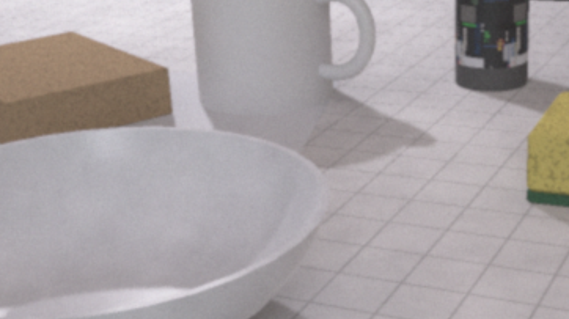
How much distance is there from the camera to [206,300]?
0.343 metres

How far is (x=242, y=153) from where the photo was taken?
1.551ft

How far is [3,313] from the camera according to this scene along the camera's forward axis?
0.431m

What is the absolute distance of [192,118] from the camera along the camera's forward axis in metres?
0.668

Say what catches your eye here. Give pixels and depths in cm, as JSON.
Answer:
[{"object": "bowl", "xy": [80, 249], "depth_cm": 47.4}, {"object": "box", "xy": [49, 87], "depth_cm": 64.2}]

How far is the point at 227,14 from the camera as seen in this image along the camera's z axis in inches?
25.56

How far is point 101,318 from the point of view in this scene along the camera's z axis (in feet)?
1.078

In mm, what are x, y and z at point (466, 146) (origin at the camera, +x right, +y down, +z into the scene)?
(98, -7, 593)

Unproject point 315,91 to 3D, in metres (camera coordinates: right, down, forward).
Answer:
(0.019, -0.041, 0.674)

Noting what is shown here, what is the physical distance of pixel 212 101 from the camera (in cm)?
67.8

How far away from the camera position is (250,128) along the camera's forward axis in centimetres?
64.4
